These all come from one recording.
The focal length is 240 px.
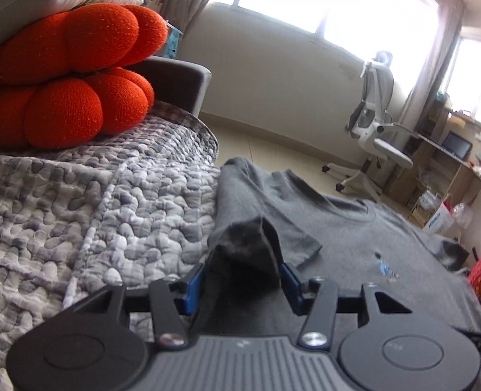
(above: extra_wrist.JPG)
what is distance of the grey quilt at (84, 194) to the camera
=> Approx. 20.7 cm
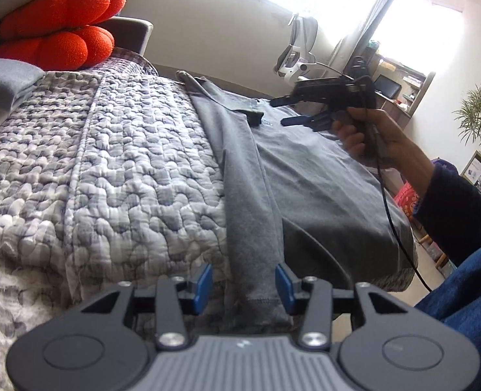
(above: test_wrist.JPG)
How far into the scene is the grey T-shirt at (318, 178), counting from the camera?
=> Approx. 36.6 cm
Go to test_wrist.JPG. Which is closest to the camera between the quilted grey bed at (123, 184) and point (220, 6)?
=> The quilted grey bed at (123, 184)
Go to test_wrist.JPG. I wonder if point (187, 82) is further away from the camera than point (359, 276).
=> Yes
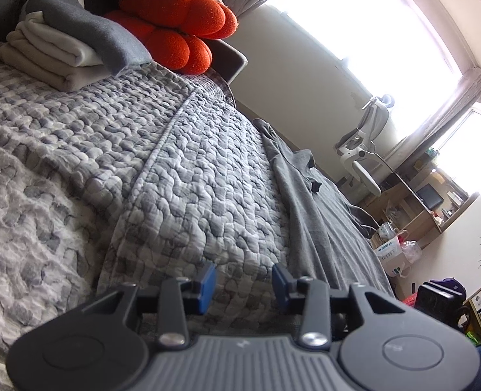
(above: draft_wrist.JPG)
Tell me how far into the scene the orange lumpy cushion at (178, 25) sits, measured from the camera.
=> Approx. 50.1 cm
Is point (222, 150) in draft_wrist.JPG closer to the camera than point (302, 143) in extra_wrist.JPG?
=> Yes
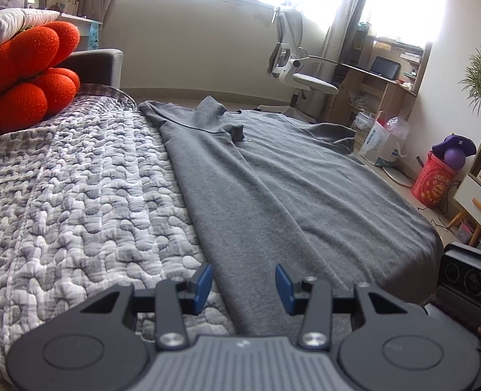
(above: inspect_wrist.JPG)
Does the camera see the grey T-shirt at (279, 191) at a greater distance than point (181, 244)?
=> Yes
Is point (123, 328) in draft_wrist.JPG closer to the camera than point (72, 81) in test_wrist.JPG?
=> Yes
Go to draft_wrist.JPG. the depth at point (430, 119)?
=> Approx. 194.4 cm
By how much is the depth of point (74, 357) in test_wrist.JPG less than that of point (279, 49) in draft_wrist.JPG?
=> 197.0 cm
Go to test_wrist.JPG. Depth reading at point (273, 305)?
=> Approx. 15.4 cm
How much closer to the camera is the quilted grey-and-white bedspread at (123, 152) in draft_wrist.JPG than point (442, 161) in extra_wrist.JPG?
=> 146.3 cm
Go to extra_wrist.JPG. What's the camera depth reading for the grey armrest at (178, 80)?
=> Approx. 52.8 cm
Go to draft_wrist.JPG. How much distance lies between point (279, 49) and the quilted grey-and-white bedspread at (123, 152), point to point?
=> Approx. 228.5 cm
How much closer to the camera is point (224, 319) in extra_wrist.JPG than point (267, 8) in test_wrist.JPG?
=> 170.6 cm
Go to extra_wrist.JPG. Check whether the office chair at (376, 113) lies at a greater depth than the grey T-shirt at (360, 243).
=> Yes
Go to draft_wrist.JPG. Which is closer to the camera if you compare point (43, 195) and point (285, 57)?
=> Point (43, 195)
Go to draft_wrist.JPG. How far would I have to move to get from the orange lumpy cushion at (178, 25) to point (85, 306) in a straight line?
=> Approx. 65.5 cm
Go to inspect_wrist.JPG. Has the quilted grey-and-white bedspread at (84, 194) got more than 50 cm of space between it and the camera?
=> No
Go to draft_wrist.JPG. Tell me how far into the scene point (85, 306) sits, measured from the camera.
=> Approx. 6.9 cm
